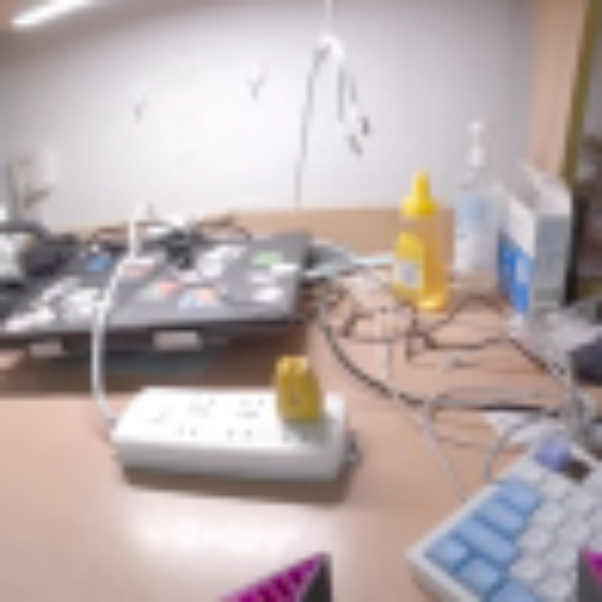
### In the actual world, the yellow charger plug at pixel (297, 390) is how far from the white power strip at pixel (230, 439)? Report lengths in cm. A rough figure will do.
6

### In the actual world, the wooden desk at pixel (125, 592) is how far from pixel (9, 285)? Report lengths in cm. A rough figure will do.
54

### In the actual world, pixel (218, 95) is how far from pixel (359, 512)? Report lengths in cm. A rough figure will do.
71

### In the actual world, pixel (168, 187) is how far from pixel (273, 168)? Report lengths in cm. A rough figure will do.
19

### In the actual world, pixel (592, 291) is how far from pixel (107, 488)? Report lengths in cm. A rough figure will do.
54

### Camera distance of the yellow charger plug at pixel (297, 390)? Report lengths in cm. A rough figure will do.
36

